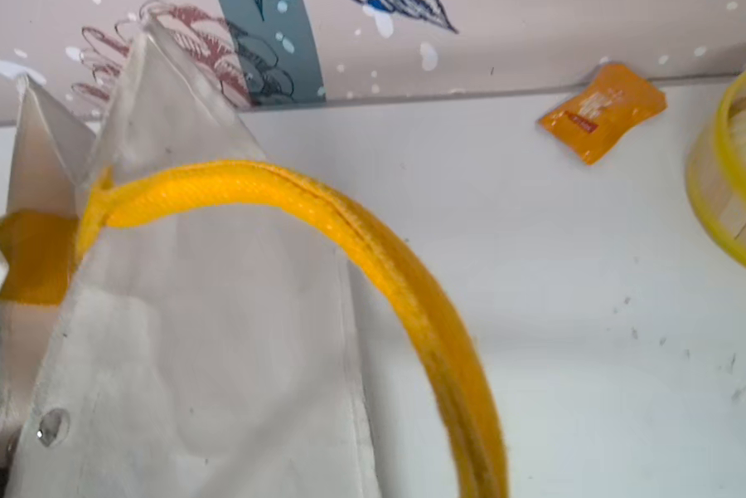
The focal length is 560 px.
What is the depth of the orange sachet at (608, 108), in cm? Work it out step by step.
Real span ≈ 9.5 cm
Opposite edges: (566, 144), (644, 78)
Span in the image = √((644 − 566)² + (144 − 78)²) = 102 px
Depth = focal length × real span / span in the image = 560 × 9.5 / 102 = 52.2 cm
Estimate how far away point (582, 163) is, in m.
0.49
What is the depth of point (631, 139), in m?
0.49
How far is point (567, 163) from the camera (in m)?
0.49
